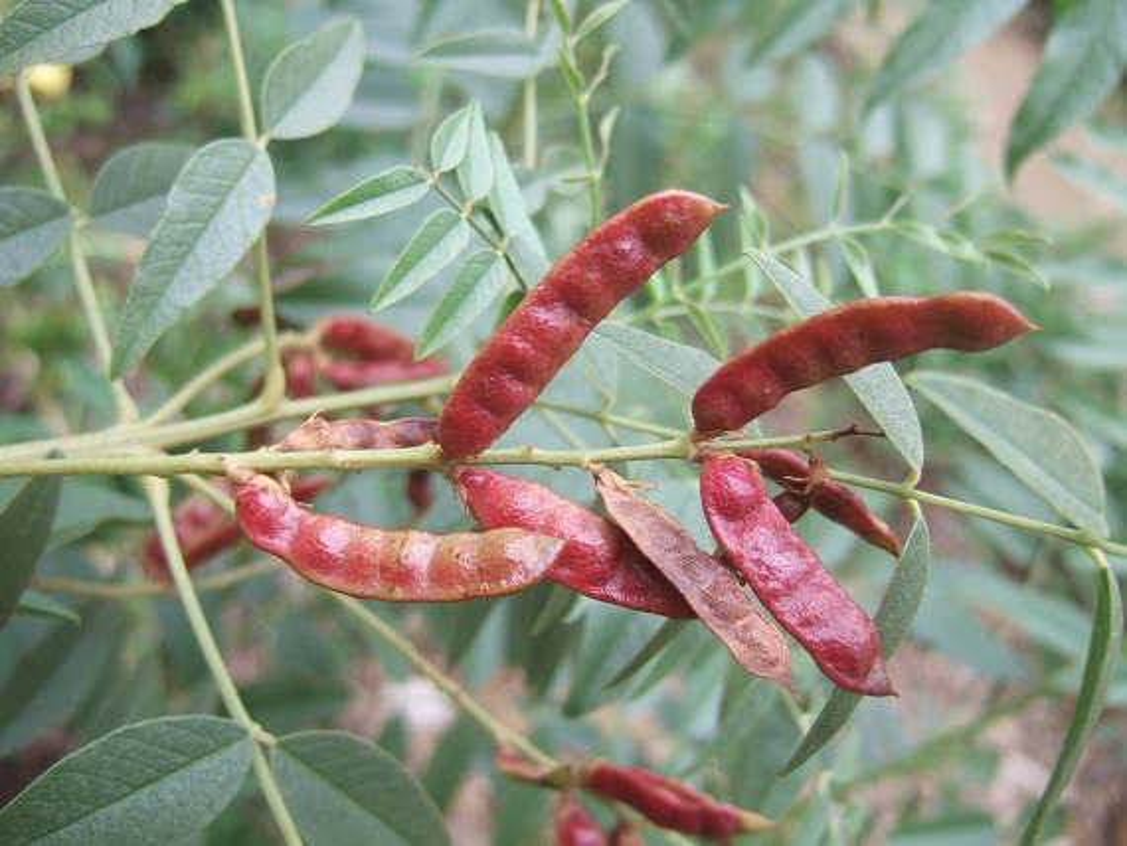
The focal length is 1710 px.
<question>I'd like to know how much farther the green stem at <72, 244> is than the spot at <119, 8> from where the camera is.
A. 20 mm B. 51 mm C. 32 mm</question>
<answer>B.</answer>
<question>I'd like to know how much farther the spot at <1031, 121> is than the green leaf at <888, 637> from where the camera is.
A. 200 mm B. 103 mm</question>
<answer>B.</answer>
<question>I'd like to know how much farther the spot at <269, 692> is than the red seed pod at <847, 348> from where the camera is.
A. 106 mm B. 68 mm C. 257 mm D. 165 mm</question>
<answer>D.</answer>
